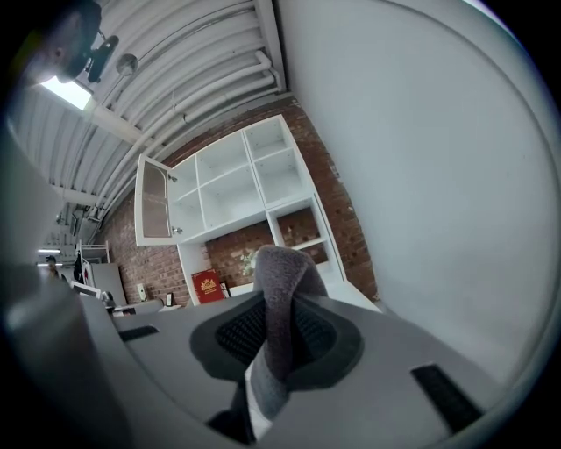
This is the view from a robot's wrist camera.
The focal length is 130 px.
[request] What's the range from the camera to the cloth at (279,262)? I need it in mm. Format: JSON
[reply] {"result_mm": 107}
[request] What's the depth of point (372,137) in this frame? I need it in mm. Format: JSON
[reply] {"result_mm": 485}
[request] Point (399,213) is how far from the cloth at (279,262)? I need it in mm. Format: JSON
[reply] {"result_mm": 685}
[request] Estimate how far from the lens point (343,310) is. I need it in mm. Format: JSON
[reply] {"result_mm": 66}
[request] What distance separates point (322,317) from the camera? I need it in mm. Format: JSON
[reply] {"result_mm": 62}
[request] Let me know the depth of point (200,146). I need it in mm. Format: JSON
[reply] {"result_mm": 1253}
